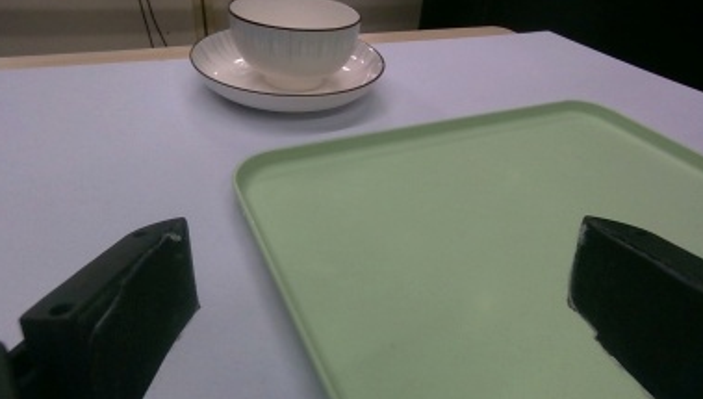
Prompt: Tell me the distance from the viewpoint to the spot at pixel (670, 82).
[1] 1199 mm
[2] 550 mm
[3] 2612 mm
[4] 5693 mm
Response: 2

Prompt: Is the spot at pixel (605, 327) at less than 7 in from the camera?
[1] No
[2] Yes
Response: 2

